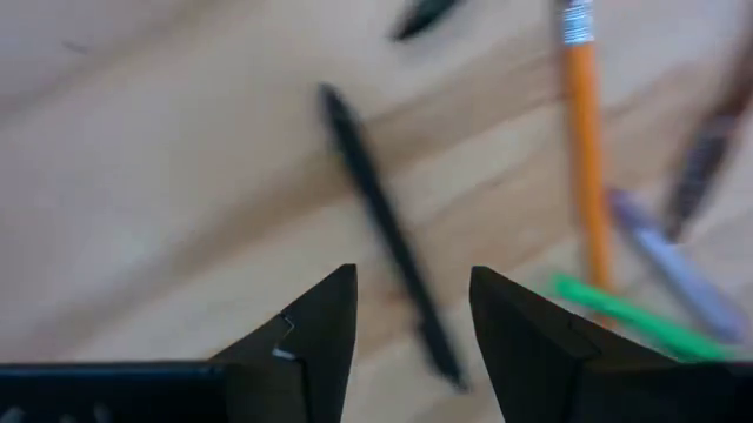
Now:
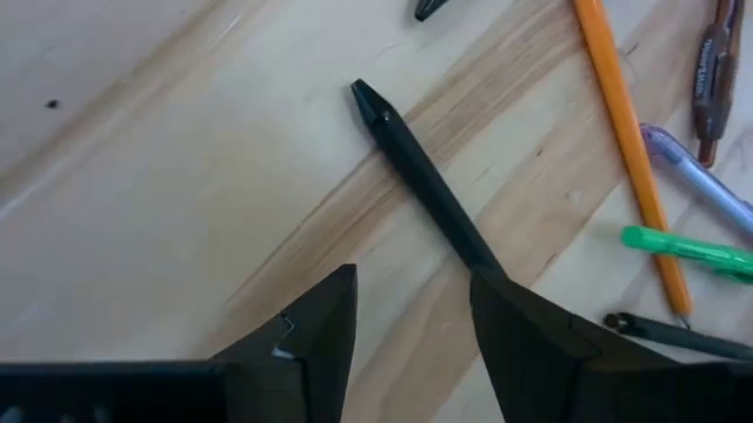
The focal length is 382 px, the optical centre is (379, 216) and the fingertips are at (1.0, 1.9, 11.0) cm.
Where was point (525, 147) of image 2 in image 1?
[483, 175]
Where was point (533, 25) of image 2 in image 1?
[517, 66]
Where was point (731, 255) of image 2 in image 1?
[659, 325]
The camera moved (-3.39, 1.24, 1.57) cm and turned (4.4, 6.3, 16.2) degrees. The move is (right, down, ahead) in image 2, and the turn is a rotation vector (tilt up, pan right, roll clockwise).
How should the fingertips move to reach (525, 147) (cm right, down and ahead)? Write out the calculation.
Match in image 1: (483, 175)
Lens distortion: small
Without the rotation = (483, 175) rotated by (-4.4, -6.3, -16.2) degrees = (428, 184)
Parallax in x = 428 − 525 = -97 px
Pixels from centre = 428 − 379 = 49 px
Depth = (focal length × move right − pixels from centre × move ahead) ÷ parallax = (382 × (-3.39) − 49 × 1.57) ÷ (-97) = (-1294.98 − 76.93) ÷ (-97) = -1371.91 ÷ (-97) = 14.1 cm
Right of the camera = (x − centre x) × depth ÷ focal length = (525 − 379) × 14.1 ÷ 382 = 5.4 cm
Down from the camera = (y − centre y) × depth ÷ focal length = (147 − 216) × 14.1 ÷ 382 = -2.5 cm
Offset = (right, down, depth) − fingertips = (5.4, -2.5, 14.1) − (1.0, 1.9, 11.0) = (4.4, -4.4, 3.1) cm
Between the fingers? no
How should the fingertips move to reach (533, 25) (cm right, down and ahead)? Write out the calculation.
Match in image 1: (517, 66)
Lens distortion: small
Without the rotation = (517, 66) rotated by (-4.4, -6.3, -16.2) degrees = (428, 77)
Parallax in x = 428 − 533 = -105 px
Pixels from centre = 428 − 379 = 49 px
Depth = (focal length × move right − pixels from centre × move ahead) ÷ parallax = (382 × (-3.39) − 49 × 1.57) ÷ (-105) = (-1294.98 − 76.93) ÷ (-105) = -1371.91 ÷ (-105) = 13.1 cm
Right of the camera = (x − centre x) × depth ÷ focal length = (533 − 379) × 13.1 ÷ 382 = 5.3 cm
Down from the camera = (y − centre y) × depth ÷ focal length = (25 − 216) × 13.1 ÷ 382 = -6.5 cm
Offset = (right, down, depth) − fingertips = (5.3, -6.5, 13.1) − (1.0, 1.9, 11.0) = (4.3, -8.4, 2.1) cm
Between the fingers? no
